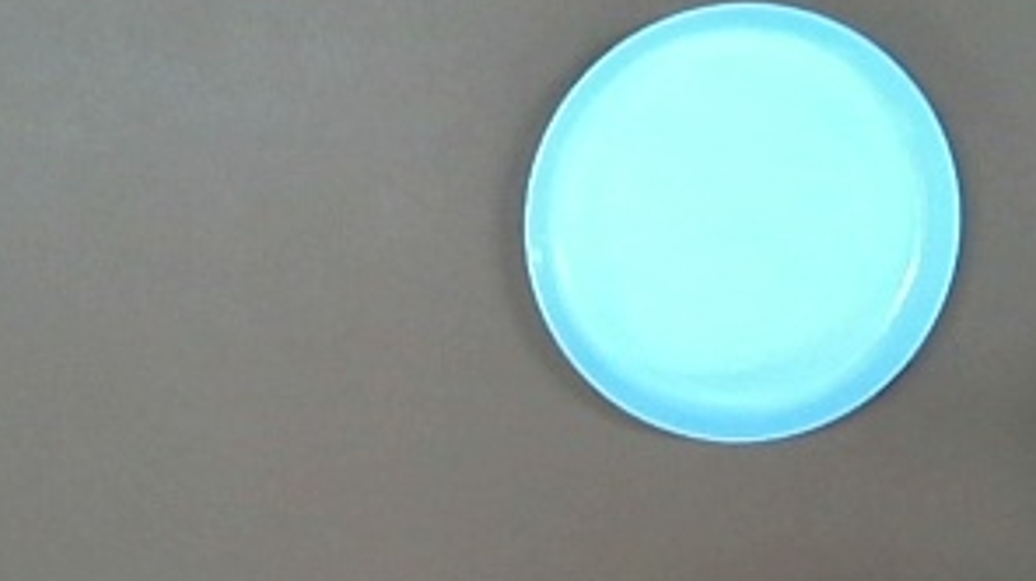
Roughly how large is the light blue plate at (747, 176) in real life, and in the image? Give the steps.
Real size ≈ 18.3 cm
Opposite edges: (742, 5), (742, 439)
Apparent size = 439 - 5 = 434 px
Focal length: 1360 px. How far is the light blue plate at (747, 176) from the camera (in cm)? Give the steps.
Depth = focal length · real size / apparent size = 1360 · 18.3 / 434 = 57.3 cm
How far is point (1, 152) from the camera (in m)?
0.600
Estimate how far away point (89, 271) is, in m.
0.609
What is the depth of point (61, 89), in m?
0.594
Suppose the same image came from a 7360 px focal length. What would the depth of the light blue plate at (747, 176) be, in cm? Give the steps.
Depth = focal length · real size / apparent size = 7360 · 18.3 / 434 = 310.3 cm
